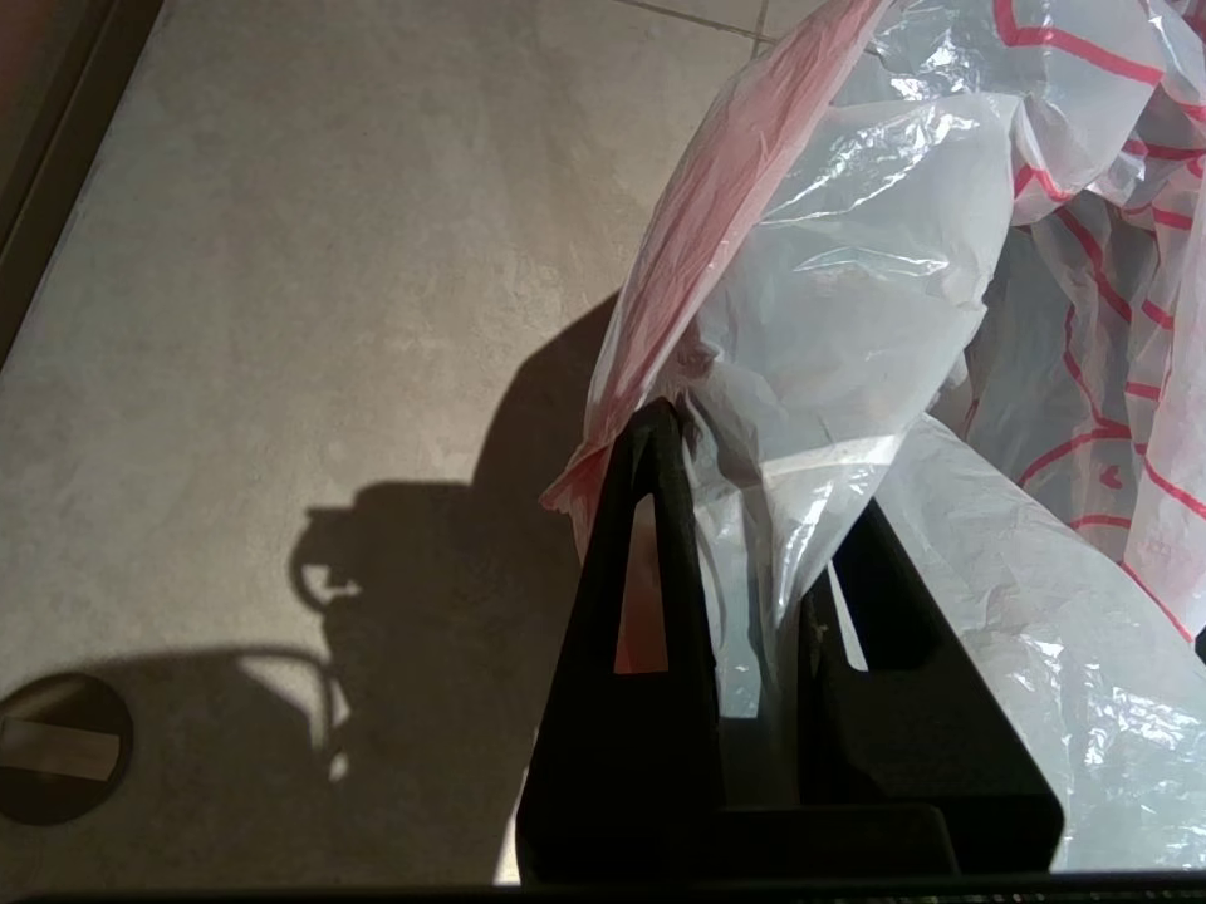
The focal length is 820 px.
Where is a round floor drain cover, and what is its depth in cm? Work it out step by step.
Position in the image: (59, 730)
Endpoints: (23, 688), (85, 812)
Apparent size = sqrt((85 - 23)**2 + (812 - 688)**2) = 139 px
Physical size ~ 6.1 cm
Distance from the camera = focal length * physical size / apparent size = 820 * 6.1 / 139 = 36.0 cm
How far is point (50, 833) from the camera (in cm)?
34.5
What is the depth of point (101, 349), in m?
0.392
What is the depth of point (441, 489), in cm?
39.7
